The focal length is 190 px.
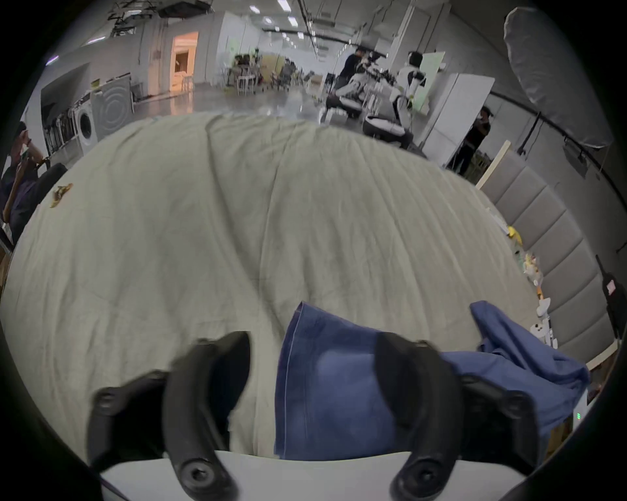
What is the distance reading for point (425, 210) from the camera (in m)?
0.382

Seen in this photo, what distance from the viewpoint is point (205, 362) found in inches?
2.37

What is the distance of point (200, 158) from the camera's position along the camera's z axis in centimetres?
30.8

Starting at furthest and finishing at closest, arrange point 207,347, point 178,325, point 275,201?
point 275,201 → point 178,325 → point 207,347

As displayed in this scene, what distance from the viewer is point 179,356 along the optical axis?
12.3 centimetres

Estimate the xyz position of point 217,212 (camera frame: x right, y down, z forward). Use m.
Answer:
(-0.134, -0.054, 0.233)

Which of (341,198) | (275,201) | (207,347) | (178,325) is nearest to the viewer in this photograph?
(207,347)

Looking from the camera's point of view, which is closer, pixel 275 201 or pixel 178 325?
pixel 178 325

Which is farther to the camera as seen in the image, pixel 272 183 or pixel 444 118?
pixel 444 118

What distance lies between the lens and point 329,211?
0.942ft

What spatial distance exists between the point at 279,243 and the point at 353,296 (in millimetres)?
110

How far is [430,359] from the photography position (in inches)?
2.41

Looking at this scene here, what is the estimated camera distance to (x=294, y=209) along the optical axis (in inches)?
10.63

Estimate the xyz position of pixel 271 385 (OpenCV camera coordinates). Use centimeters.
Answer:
(-3.7, 11.7, 13.2)

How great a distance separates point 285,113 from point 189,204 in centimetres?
308.4

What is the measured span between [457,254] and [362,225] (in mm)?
233

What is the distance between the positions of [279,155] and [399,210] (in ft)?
0.929

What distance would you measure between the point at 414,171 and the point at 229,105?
3.539 m

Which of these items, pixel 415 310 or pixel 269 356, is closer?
pixel 269 356

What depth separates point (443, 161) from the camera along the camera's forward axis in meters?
2.011

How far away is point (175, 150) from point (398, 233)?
0.519 metres

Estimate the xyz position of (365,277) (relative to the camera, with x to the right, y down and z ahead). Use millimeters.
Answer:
(65, 33, 227)

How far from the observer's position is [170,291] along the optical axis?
15.5 centimetres
